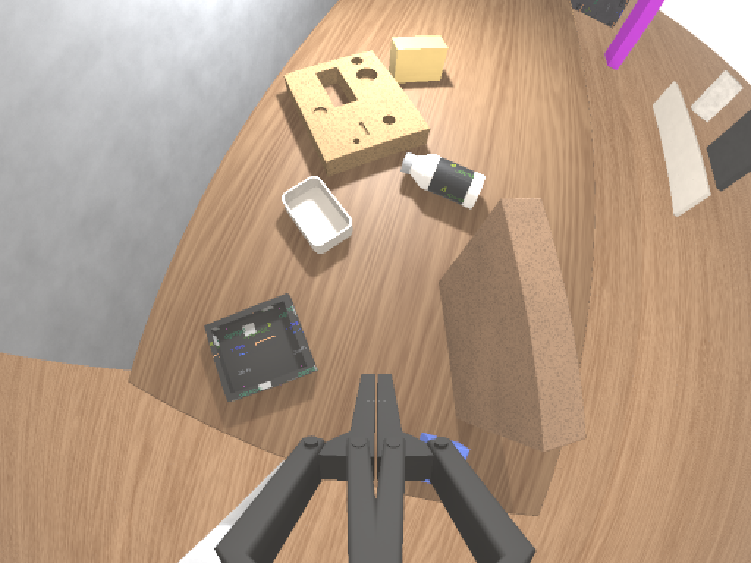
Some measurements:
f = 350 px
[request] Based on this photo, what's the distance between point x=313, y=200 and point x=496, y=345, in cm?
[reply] 33 cm.
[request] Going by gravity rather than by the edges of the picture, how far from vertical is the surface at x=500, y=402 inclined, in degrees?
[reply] 0°.
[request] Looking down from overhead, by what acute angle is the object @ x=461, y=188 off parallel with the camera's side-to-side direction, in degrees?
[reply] 24°.
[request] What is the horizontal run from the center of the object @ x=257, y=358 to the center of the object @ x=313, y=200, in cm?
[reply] 20 cm.
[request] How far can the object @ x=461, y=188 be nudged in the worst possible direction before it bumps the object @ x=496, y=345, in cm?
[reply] 10 cm.
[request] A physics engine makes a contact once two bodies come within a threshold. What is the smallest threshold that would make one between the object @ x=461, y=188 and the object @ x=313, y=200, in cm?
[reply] 10 cm.
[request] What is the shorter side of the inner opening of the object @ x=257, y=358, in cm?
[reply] 9 cm.
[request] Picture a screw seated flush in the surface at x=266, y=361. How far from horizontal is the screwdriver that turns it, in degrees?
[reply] 90°.
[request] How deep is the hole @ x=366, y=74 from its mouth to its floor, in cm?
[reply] 2 cm.
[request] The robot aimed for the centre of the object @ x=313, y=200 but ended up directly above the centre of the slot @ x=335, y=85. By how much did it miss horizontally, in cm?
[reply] 23 cm.
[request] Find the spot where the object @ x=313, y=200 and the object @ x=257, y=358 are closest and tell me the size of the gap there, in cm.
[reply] 7 cm.
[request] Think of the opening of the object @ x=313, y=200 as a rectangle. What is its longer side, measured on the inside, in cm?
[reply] 9 cm.
